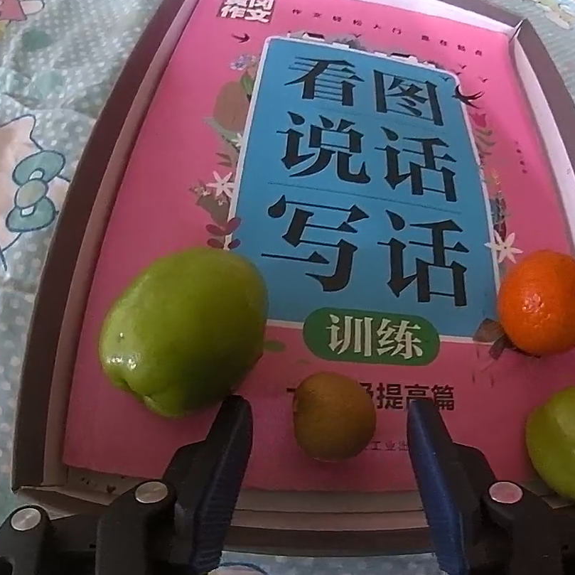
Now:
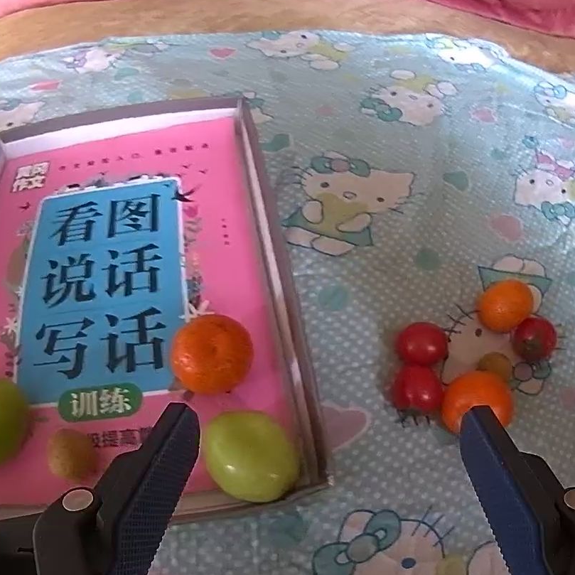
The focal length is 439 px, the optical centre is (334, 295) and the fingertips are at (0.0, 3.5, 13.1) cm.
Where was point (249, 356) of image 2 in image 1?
out of view
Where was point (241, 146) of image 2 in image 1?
[519, 68]
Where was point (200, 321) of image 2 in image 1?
[560, 257]
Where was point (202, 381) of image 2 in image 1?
[561, 336]
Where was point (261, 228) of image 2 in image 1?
[557, 168]
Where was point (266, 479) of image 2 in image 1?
out of view
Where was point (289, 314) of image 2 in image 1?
out of view
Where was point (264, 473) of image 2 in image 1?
out of view
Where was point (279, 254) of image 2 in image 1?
out of view
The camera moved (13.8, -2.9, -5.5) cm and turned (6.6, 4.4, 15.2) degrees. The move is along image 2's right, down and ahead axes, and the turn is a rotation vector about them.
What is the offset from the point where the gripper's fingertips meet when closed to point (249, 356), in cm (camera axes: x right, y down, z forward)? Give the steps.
In image 1: out of view, so can't triangulate
Estimated depth ≈ 21.7 cm
Right of the camera = (x - centre x) * depth / focal length = (249 - 334) * 21.7 / 439 = -4.2 cm
Down from the camera = (y - centre y) * depth / focal length = (356 - 295) * 21.7 / 439 = 3.0 cm
From the fingertips = (right, down, depth) - fingertips = (-4.2, 3.0, 21.7) - (0.0, 3.5, 13.1) = (-4.2, -0.5, 8.6) cm
If I closed now, would that point be between the fingertips? no
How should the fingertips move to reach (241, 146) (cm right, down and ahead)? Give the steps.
In image 1: (519, 68)
Lens distortion: too large to triangulate
Estimated depth ≈ 33.0 cm
Right of the camera ≈ -7.4 cm
Down from the camera ≈ -11.9 cm
From the fingertips = (right, down, depth) - fingertips = (-7.4, -11.9, 33.0) - (0.0, 3.5, 13.1) = (-7.4, -15.4, 19.9) cm
If I closed now, would that point be between the fingertips? no
